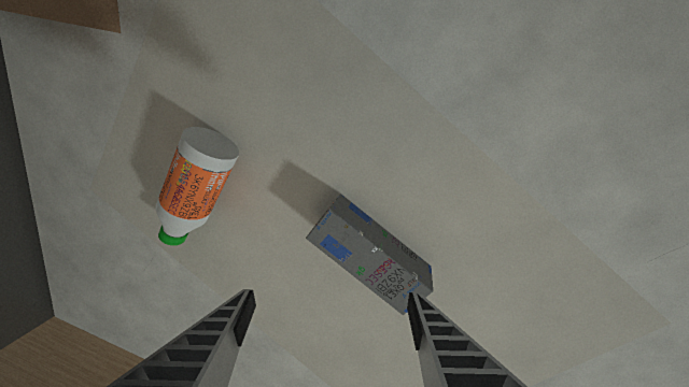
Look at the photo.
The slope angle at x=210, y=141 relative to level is 90 deg.
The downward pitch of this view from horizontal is 66 deg.
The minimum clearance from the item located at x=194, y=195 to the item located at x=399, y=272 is 0.11 m.
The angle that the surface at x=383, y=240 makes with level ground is 90 deg.
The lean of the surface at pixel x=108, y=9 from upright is 0 deg.
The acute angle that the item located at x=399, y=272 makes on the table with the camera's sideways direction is 37 deg.
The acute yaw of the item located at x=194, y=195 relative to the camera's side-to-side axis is 56 deg.
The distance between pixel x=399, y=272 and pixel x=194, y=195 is 0.22 m.
